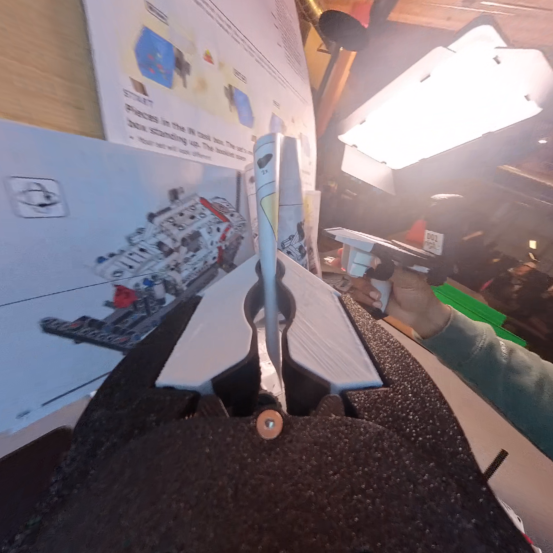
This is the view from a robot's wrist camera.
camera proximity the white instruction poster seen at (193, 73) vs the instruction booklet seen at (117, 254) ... instruction booklet
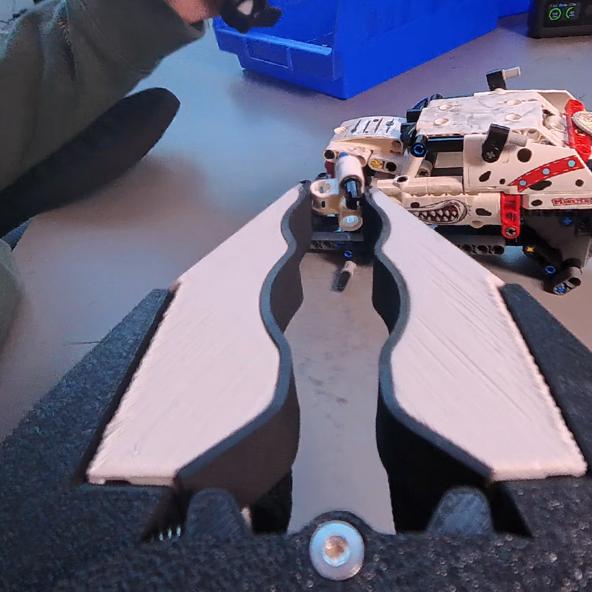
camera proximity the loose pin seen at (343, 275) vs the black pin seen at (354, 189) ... black pin
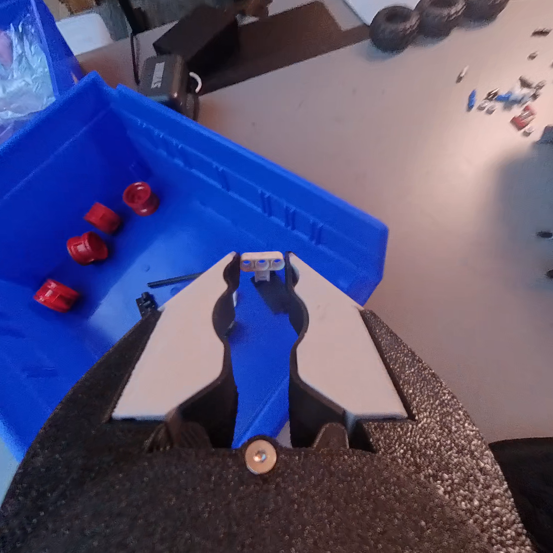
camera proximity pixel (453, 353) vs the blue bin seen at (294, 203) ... blue bin seen at (294, 203)
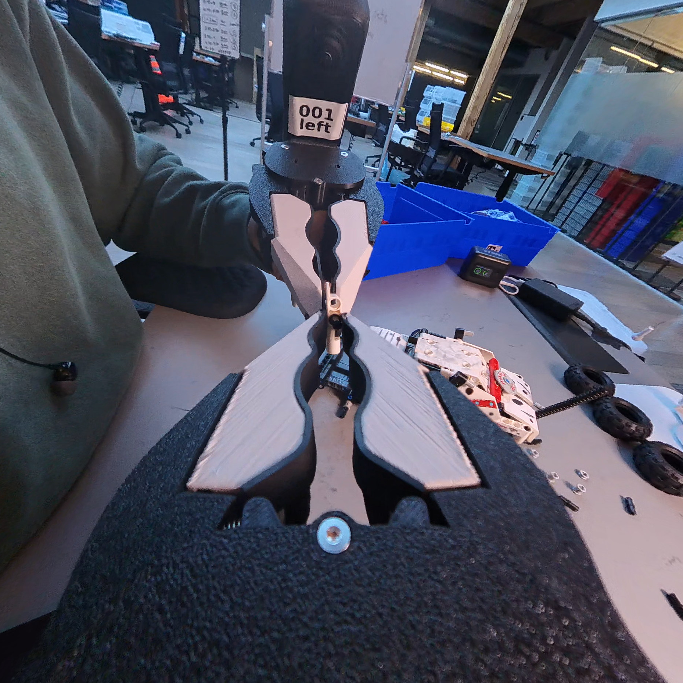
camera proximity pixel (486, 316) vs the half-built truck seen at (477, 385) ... half-built truck seen at (477, 385)
